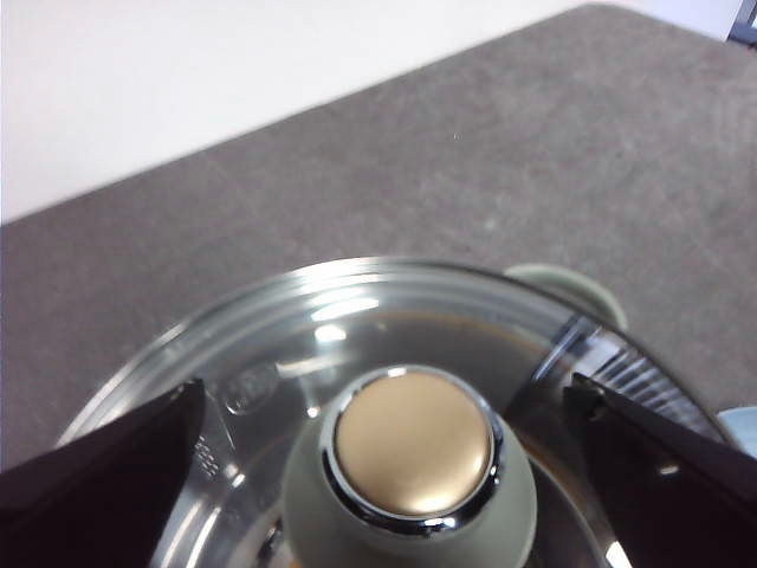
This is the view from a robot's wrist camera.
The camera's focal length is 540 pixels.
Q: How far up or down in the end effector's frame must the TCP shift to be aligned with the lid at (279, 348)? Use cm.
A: down by 3.5
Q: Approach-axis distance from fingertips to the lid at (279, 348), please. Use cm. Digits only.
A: 9.1
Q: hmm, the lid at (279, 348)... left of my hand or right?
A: left
